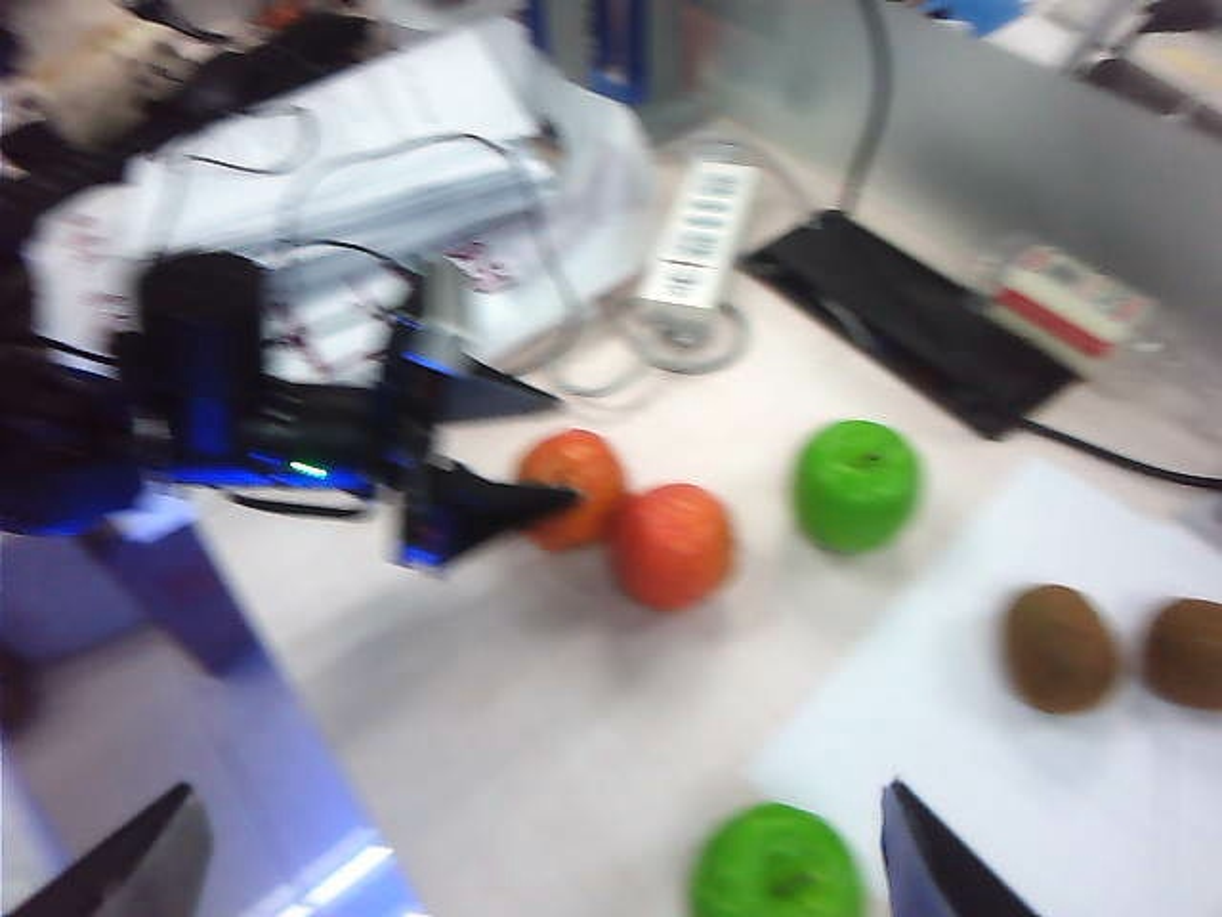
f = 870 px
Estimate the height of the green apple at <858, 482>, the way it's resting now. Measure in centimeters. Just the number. 7.1
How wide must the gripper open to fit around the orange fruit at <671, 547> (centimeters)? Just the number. 7.0
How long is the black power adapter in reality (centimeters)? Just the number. 24.6
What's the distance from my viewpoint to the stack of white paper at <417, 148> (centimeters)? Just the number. 71.7
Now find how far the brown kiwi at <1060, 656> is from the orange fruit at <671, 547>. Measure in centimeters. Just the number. 20.9
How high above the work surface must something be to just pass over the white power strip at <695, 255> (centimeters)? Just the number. 4.1
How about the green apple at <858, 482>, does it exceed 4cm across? yes
